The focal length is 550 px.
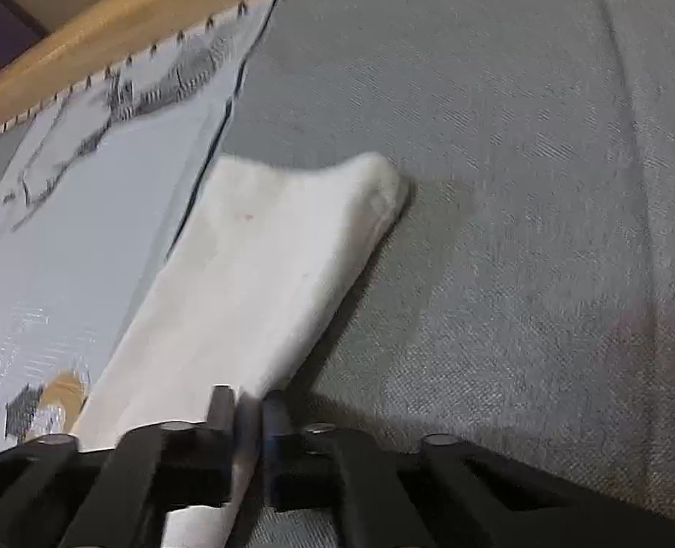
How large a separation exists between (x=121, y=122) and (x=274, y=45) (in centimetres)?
13.8

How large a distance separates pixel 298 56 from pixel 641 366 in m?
0.238

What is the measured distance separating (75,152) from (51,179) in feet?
0.097

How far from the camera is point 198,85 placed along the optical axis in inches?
13.09

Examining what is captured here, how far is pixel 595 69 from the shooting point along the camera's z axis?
7.04 inches

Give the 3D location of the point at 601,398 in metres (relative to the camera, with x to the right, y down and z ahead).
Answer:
(0.067, 0.031, 0.125)

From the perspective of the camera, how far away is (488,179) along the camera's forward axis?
0.588ft

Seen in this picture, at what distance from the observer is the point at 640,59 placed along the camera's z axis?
170mm

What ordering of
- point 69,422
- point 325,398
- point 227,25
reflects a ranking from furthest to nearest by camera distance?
point 227,25, point 69,422, point 325,398

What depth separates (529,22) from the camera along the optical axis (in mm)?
209

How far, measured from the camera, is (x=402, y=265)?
17.8 cm

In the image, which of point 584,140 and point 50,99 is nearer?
point 584,140

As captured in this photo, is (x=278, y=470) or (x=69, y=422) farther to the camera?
(x=69, y=422)

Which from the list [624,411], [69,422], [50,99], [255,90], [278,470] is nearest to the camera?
[278,470]

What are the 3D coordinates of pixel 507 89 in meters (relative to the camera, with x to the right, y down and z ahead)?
(0.067, -0.069, 0.196)

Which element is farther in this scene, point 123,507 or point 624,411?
point 624,411

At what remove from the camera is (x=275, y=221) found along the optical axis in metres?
0.191

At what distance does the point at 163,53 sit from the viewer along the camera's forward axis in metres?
0.401

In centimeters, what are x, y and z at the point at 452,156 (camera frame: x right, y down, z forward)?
(4.2, -4.2, 19.3)

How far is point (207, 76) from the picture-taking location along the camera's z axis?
33.4 cm

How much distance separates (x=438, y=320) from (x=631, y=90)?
10.7cm

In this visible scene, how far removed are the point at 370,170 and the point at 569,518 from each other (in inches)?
5.52

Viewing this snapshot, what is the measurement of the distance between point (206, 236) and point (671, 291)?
0.174 metres
